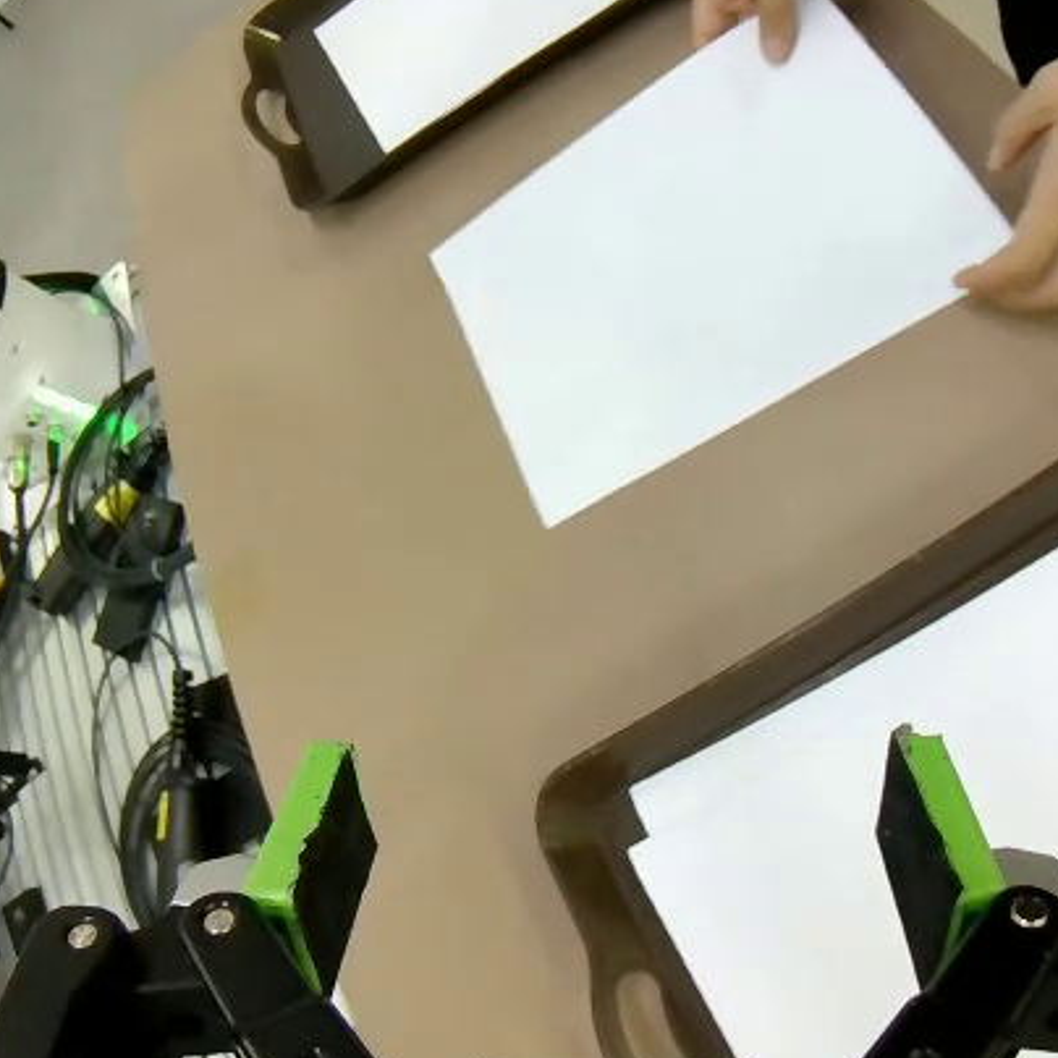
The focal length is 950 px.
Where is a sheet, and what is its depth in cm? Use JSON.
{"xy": [755, 221], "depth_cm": 52.4}
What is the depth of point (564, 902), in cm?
41.0
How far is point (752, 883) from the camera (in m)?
0.41
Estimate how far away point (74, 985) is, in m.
0.08
